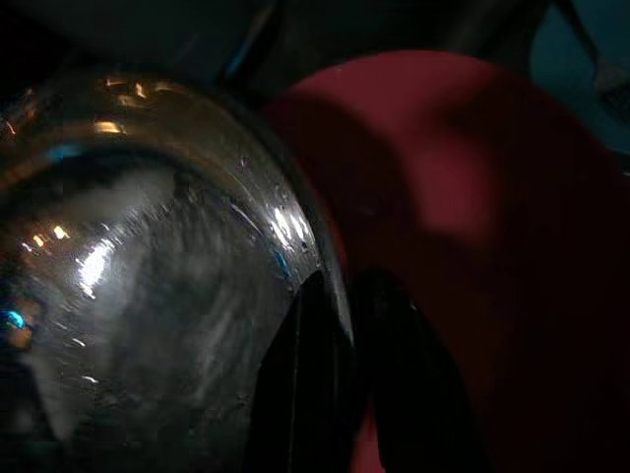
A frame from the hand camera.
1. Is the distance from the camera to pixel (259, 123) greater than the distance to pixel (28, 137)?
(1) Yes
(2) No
(2) No
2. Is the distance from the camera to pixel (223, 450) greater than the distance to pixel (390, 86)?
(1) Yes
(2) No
(2) No
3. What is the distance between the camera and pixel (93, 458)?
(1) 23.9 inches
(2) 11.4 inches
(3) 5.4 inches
(3) 5.4 inches
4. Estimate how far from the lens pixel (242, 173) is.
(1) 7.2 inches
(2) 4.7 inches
(2) 4.7 inches
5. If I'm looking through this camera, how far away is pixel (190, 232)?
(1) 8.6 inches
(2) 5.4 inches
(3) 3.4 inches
(2) 5.4 inches
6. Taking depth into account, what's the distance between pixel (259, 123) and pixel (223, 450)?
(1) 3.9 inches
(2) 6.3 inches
(1) 3.9 inches
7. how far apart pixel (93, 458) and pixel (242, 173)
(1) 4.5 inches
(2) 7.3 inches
(1) 4.5 inches
